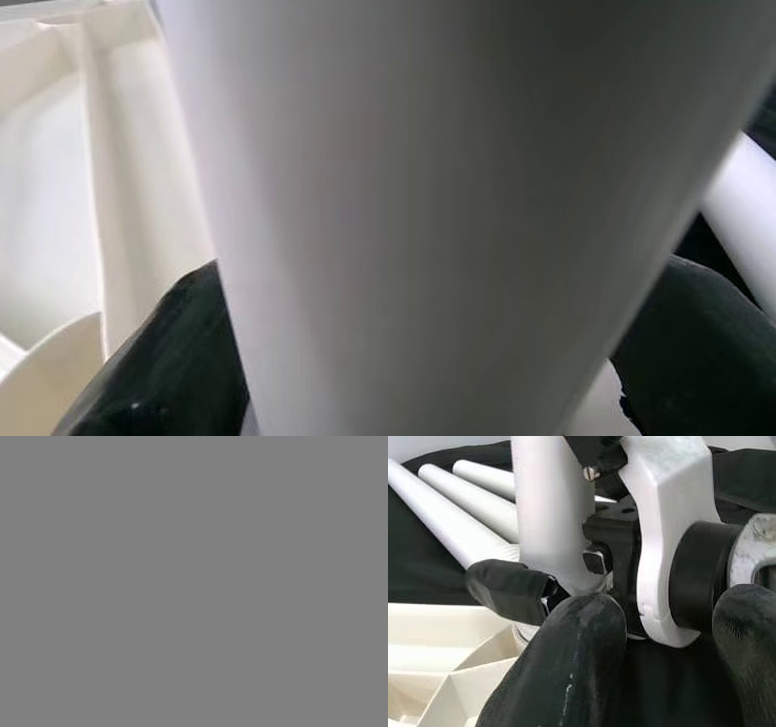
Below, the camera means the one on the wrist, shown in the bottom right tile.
From the viewpoint of this photo, point (461, 673) is 18.8 centimeters away.
The depth of point (693, 487) is 16.3 centimeters.
Between point (664, 507) and point (507, 677), the one that lies farther from the camera is point (664, 507).
Measured in 3D, the distance from point (664, 507) to point (578, 606) is 8.1 centimeters.
Between point (418, 505) and point (578, 606), the nearer to the camera turns out to be point (578, 606).
Point (431, 568) is at a depth of 34.9 centimeters.
The segment joining point (431, 568) and point (507, 677) has a length of 29.9 centimeters.
